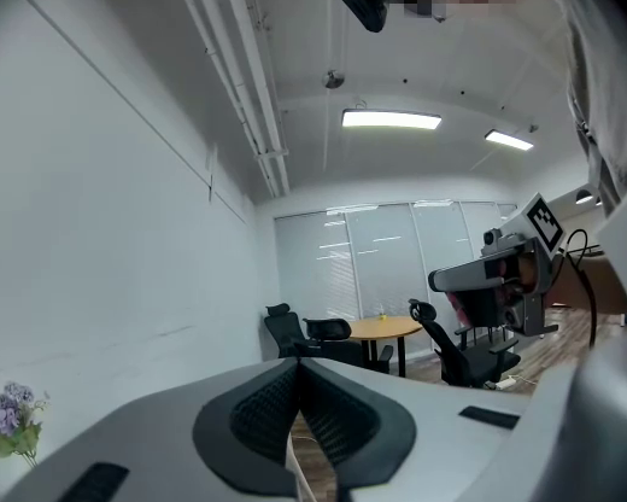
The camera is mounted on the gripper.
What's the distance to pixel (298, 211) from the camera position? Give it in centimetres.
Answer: about 251.9 cm
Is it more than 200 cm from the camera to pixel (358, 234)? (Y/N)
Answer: Y
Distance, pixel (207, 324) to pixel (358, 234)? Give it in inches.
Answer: about 82.3 in
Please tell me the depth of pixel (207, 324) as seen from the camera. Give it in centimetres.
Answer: about 96.7 cm
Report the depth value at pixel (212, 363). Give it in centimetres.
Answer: about 89.8 cm
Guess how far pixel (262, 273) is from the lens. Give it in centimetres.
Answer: about 230.6 cm
